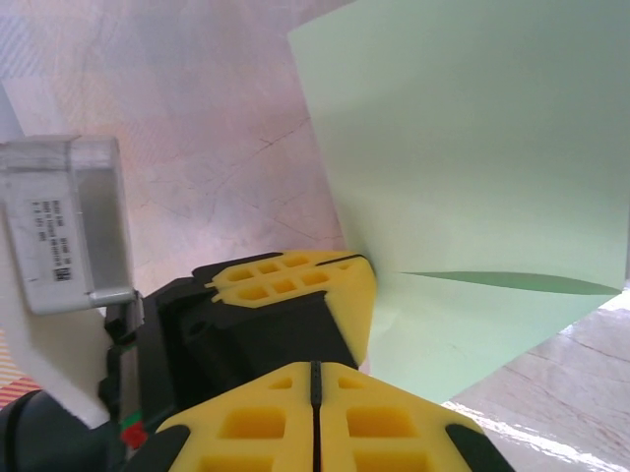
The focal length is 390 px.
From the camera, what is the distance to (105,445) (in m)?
0.115

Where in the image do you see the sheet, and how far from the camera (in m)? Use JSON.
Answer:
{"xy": [472, 148], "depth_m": 0.118}

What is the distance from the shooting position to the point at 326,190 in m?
0.169

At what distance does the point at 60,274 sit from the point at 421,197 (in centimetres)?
11.3

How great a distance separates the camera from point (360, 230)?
0.536ft

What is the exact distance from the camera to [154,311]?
13.4 centimetres

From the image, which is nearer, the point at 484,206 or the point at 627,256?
the point at 627,256

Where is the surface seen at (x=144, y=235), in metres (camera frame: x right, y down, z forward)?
(-0.150, -0.002, 0.349)

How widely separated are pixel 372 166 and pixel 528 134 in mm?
55

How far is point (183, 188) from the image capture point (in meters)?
0.262

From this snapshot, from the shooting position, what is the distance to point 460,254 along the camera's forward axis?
0.134 meters

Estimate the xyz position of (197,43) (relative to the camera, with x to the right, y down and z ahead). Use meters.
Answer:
(-0.057, -0.098, 0.194)

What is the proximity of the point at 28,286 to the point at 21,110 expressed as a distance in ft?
1.795

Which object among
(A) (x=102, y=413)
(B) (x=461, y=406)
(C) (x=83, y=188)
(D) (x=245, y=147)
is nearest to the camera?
(C) (x=83, y=188)

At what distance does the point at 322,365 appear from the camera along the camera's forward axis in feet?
0.283

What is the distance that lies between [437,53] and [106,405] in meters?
0.147

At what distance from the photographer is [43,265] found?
9.5cm

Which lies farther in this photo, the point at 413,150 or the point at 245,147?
the point at 245,147
